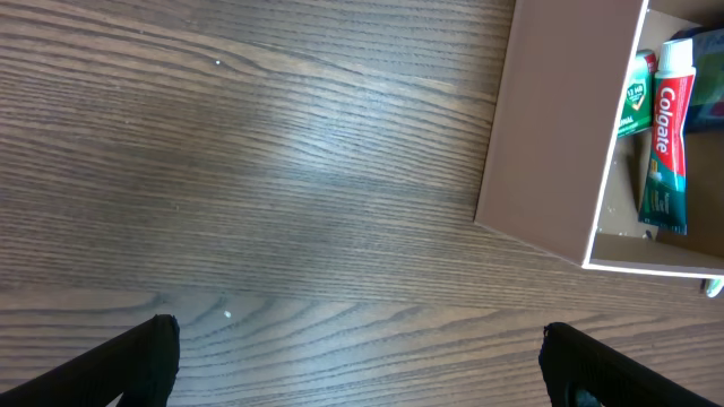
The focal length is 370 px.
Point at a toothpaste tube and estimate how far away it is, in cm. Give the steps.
Position in the image: (662, 213)
Edge pixels: (662, 226), (673, 41)
Span in the image = sqrt((673 - 662)^2 + (226 - 41)^2) = 185 px
Real span: about 14.1 cm
Depth = focal length * real span / span in the image = 370 * 14.1 / 185 = 28.2 cm
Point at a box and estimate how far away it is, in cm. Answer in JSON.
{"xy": [563, 174], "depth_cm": 19.7}
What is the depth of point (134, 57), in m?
0.207
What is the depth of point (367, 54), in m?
0.238
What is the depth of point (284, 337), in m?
0.257
